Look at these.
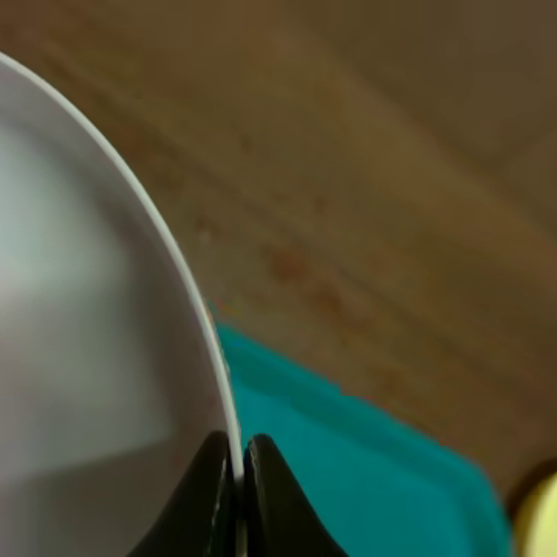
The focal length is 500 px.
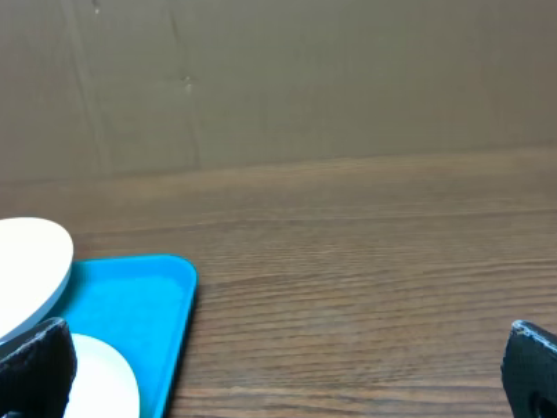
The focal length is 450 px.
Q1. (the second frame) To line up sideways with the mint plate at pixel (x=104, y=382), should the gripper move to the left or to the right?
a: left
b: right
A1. a

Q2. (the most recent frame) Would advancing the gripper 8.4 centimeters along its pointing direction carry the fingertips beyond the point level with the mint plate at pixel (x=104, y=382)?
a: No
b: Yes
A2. a

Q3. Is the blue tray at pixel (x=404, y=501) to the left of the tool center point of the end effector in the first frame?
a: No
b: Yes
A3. a

